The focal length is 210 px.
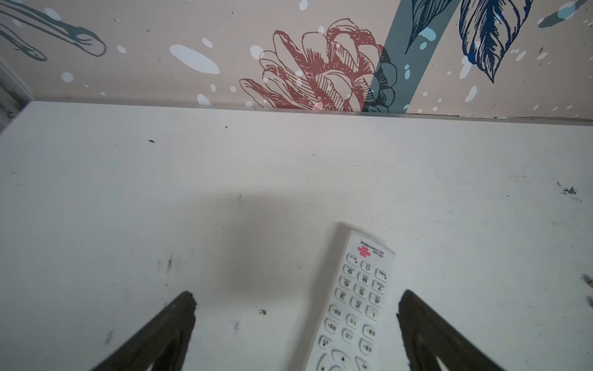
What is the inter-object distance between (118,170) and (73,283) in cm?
11.5

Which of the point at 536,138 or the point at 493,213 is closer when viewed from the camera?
the point at 493,213

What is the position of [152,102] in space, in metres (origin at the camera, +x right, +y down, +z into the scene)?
(-0.235, -0.121, 0.344)

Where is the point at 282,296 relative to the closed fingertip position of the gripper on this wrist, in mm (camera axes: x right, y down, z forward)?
(-11, 50, 102)

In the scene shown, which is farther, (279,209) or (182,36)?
(182,36)

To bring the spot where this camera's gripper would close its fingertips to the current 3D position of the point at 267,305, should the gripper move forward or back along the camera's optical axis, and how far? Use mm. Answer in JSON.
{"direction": "forward", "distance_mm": 96}

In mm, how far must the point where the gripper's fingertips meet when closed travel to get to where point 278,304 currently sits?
113

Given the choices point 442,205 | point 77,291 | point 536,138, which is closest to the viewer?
point 77,291

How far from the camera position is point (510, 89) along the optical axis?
0.39 metres

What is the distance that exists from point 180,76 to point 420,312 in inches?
14.99

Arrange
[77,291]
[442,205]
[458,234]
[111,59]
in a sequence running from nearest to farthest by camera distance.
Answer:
[77,291], [458,234], [442,205], [111,59]

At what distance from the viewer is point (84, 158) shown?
25.0cm

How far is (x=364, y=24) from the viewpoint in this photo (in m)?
0.29

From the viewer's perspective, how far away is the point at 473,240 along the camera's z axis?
24.7 cm

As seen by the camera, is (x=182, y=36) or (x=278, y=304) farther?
(x=182, y=36)

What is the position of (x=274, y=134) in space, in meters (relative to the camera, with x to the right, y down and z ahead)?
(-0.030, -0.064, 0.306)

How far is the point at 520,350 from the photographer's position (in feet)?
0.63

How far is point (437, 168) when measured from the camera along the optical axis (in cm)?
30.5

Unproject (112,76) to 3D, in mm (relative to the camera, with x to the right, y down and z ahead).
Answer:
(-272, -145, 310)

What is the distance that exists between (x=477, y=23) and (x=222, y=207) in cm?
42.7

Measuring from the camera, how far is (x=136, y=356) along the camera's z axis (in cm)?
6.2

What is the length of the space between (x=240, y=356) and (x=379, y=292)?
0.421 ft

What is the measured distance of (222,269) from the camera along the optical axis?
0.661ft

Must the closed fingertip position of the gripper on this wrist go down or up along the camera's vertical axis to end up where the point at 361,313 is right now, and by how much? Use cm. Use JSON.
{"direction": "down", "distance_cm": 5.6}

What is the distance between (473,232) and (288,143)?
255 mm

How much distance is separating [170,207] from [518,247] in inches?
16.04

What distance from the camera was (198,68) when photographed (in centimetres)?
31.2
